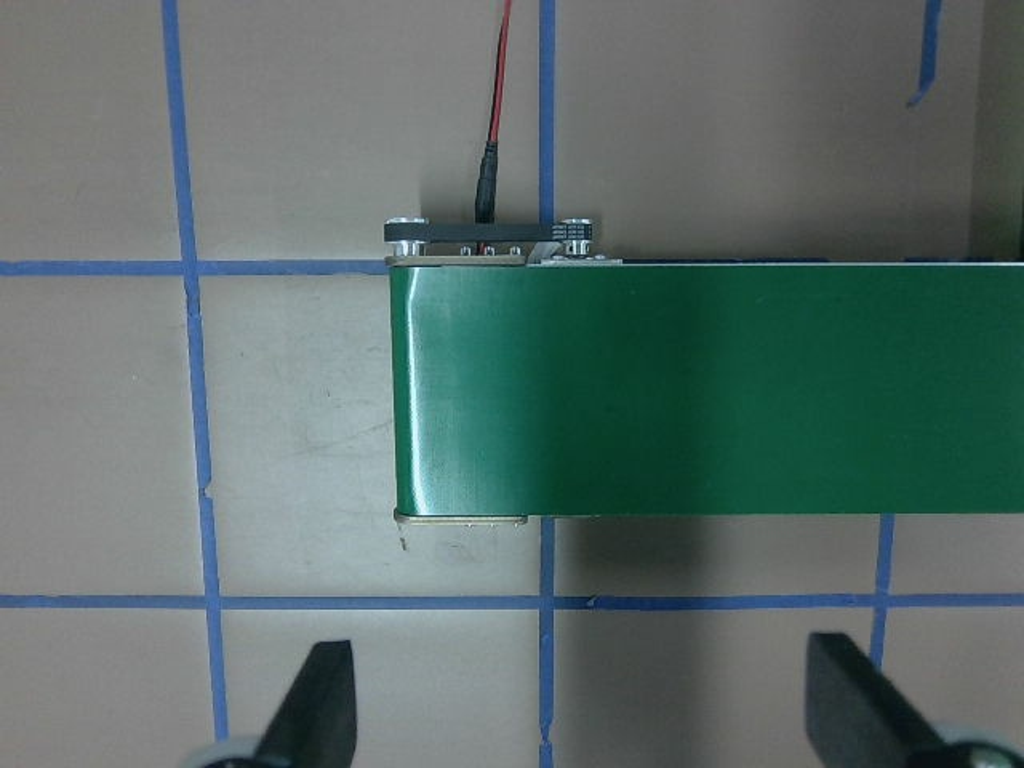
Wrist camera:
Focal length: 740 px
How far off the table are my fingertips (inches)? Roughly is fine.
14 inches
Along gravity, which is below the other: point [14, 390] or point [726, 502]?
point [14, 390]
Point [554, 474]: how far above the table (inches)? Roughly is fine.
3 inches
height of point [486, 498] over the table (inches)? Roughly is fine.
3 inches
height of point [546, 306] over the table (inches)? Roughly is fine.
3 inches
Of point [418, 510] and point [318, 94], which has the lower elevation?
point [318, 94]
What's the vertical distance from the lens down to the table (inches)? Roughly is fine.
20 inches
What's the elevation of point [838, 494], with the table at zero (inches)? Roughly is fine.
3 inches
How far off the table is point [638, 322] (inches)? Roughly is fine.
3 inches
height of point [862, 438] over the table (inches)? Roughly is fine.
3 inches
